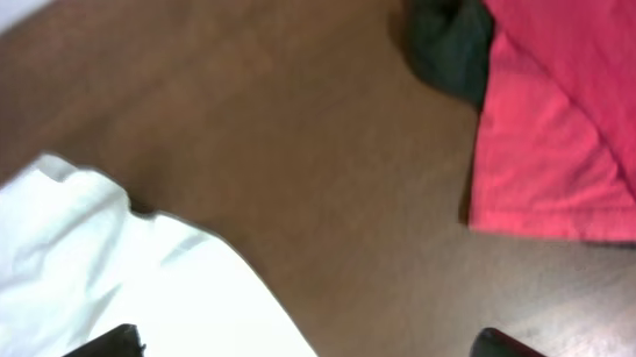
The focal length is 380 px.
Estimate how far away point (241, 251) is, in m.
0.285
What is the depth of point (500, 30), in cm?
27.3
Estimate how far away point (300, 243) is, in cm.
28.3
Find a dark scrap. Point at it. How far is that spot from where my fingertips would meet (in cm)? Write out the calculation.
Where the fingertips would meet: at (305, 346), depth ≈ 9.5 cm
Dark scrap: at (449, 48), depth ≈ 26.8 cm
Forward = object depth - fingertip depth = 26.8 - 9.5 = 17.3 cm
Right of the fingertips ≈ 10.3 cm
Down from the fingertips ≈ -14.9 cm
Distance = √(forward² + right² + down²) = √(17.3² + 10.3² + (-14.9)²) = 25.0 cm
